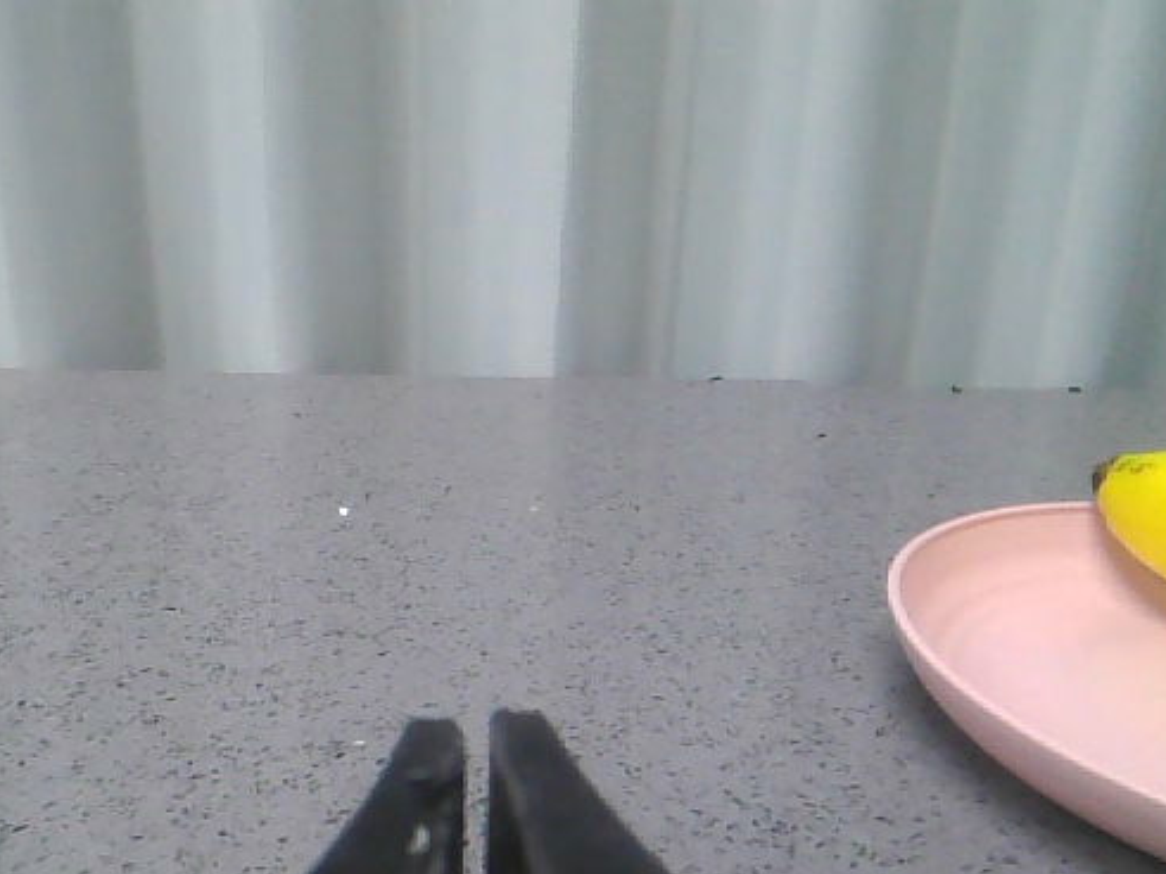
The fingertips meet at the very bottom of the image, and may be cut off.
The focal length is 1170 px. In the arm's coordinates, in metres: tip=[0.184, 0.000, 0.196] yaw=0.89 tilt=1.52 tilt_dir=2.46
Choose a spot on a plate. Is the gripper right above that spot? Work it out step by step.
Plate: pixel (1079, 666)
Where the gripper would land: below the picture
Error right in the picture ≈ 0.188 m
Error up in the picture ≈ 0.205 m
Picture right, in the arm's axes = (cos(yaw), sin(yaw)) = (cos(0.89), sin(0.89)) = (0.629, 0.777)
Picture up, in the arm's axes = (-sin(yaw), cos(yaw)) = (-0.777, 0.629)
Move = error right * picture right + error up * picture up = 0.188 * (0.629, 0.777) + 0.205 * (-0.777, 0.629) = (-0.041, 0.275) m
New position = tip + move = (0.184, 0.000) + (-0.041, 0.275) = (0.143, 0.275) m
Distance to move = sqrt((-0.041)^2 + 0.275^2) = 0.278 m
Lined up (within 0.02 m)? 0.278 >= 0.02, so no
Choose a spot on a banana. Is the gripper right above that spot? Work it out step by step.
Banana: pixel (1164, 499)
Where the gripper would land: below the picture
Error right in the picture ≈ 0.216 m
Error up in the picture ≈ 0.233 m
Picture right, in the arm's axes = (cos(yaw), sin(yaw)) = (cos(0.89), sin(0.89)) = (0.629, 0.777)
Picture up, in the arm's axes = (-sin(yaw), cos(yaw)) = (-0.777, 0.629)
Move = error right * picture right + error up * picture up = 0.216 * (0.629, 0.777) + 0.233 * (-0.777, 0.629) = (-0.045, 0.314) m
New position = tip + move = (0.184, 0.000) + (-0.045, 0.314) = (0.139, 0.314) m
Distance to move = sqrt((-0.045)^2 + 0.314^2) = 0.317 m
Lined up (within 0.02 m)? 0.317 >= 0.02, so no
